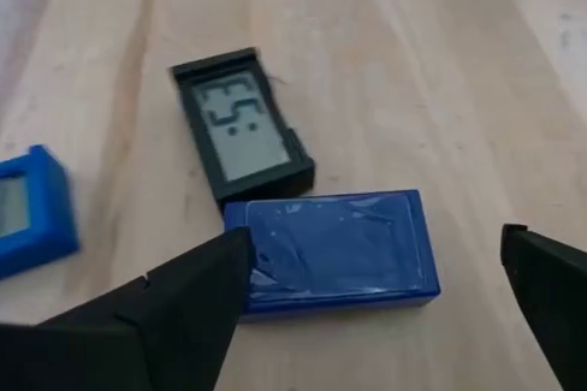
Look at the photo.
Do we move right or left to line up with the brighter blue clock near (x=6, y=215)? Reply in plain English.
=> The brighter blue clock near (x=6, y=215) lies to the gripper's left.
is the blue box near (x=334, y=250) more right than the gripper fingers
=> nope
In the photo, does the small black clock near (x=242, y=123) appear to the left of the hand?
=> yep
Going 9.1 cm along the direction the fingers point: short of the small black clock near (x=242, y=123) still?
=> nope
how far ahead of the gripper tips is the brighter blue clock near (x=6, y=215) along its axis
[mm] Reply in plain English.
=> The gripper's remaining advance to be level with the brighter blue clock near (x=6, y=215) is 6 mm.
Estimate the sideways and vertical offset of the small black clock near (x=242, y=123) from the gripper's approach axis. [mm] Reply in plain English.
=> In the end effector's frame, pointing the fingers straight at the small black clock near (x=242, y=123) calls for a shift of 45 mm left and 25 mm up.
